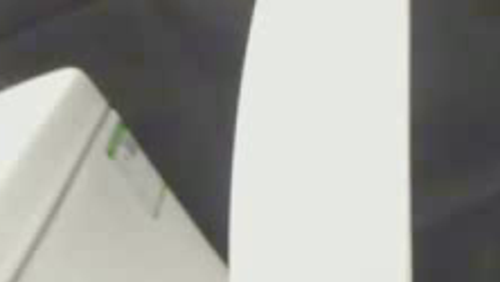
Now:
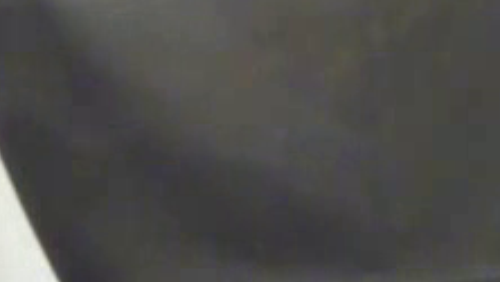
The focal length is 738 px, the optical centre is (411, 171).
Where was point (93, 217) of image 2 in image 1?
hidden
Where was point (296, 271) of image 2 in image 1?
[483, 170]
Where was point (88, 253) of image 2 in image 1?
hidden
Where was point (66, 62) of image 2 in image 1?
[204, 38]
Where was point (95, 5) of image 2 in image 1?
out of view
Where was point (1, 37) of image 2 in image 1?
[118, 34]
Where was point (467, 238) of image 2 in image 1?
out of view
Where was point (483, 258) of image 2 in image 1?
out of view
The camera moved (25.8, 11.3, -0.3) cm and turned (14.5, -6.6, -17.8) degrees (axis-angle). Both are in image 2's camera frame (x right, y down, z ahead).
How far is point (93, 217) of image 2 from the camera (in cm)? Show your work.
In image 1: hidden, so can't triangulate
Estimated depth ≈ 72.4 cm
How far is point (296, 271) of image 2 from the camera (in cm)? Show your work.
In image 1: (483, 170)
Lens distortion: too large to triangulate
Estimated depth ≈ 77.2 cm
